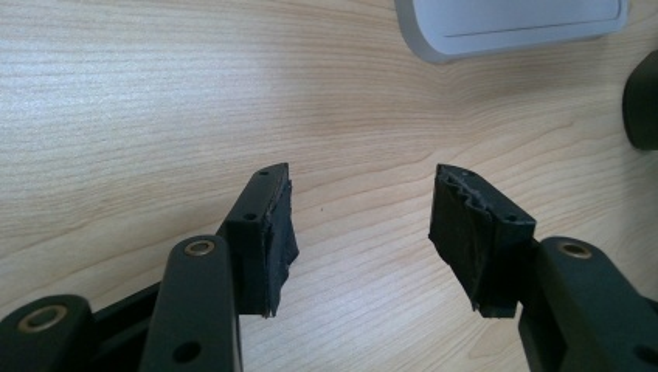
The camera's distance to the spot at pixel 318,231 comes out to 0.15 m.
From the lens, the spot at pixel 205,316 is about 0.05 m away.
In camera coordinates, the spot at pixel 266,79 has a depth of 0.14 m.
The spot at pixel 160,117 lies at roughly 0.12 m from the camera.
The estimated distance from the spot at pixel 266,79 to the spot at pixel 36,48 is 0.07 m.
